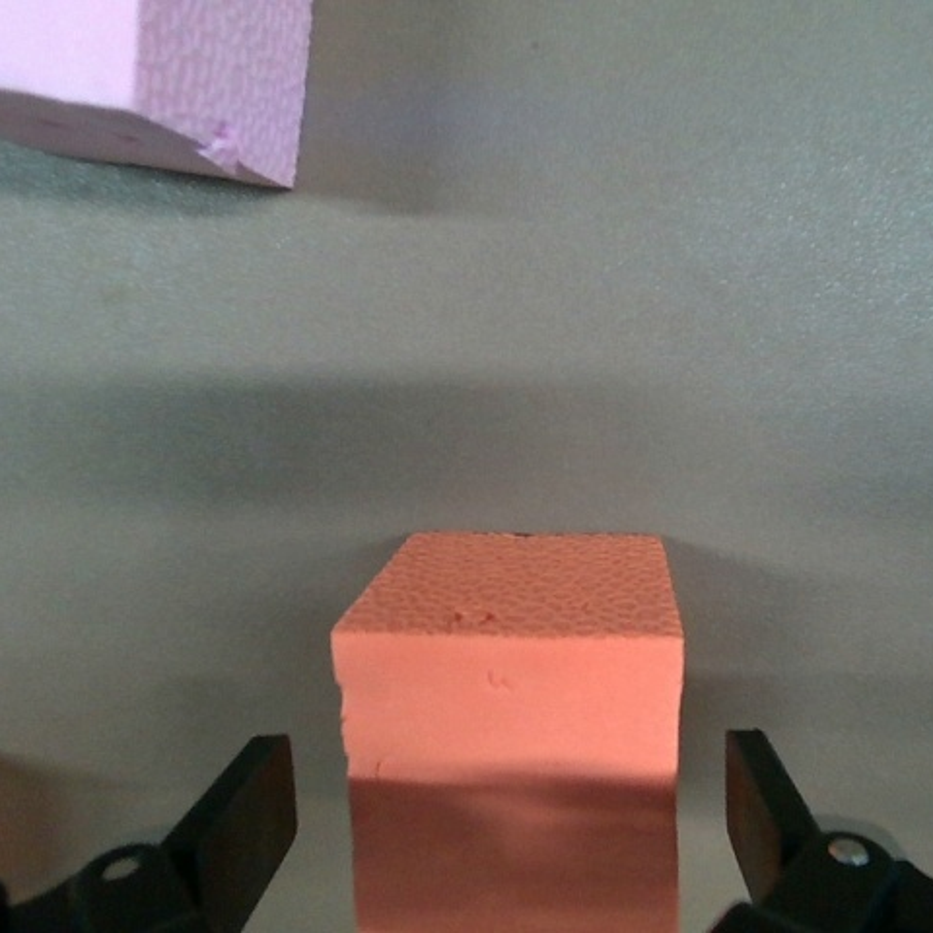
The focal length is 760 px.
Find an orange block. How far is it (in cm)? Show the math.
Location: (510, 661)
Edge pixels: (345, 732), (677, 732)
Span in the image = 677 - 345 = 332 px
Actual span: about 5.6 cm
Depth = focal length * actual span / span in the image = 760 * 5.6 / 332 = 12.8 cm
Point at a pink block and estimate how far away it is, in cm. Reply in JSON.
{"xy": [187, 86], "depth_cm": 12.6}
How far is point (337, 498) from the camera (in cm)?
18.2
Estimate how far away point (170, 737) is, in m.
0.195
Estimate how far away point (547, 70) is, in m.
0.163
